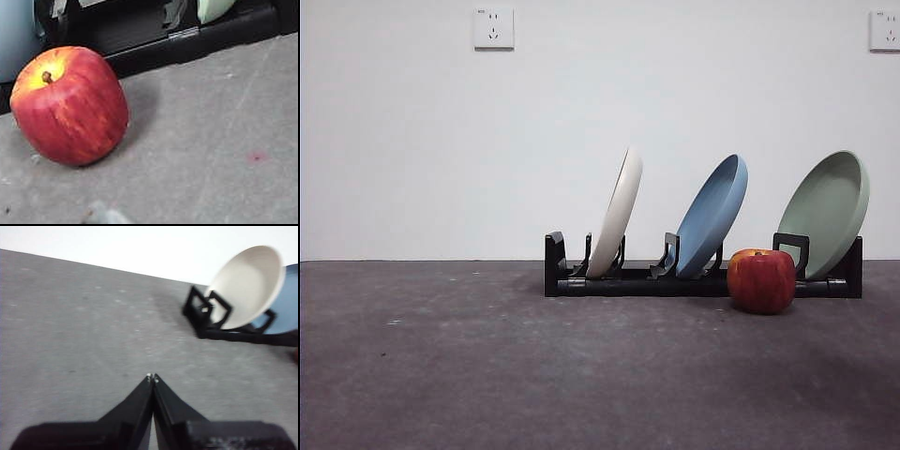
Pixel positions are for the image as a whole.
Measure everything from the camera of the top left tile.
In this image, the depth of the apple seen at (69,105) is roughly 31.4 cm.
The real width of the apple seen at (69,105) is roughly 6.6 cm.
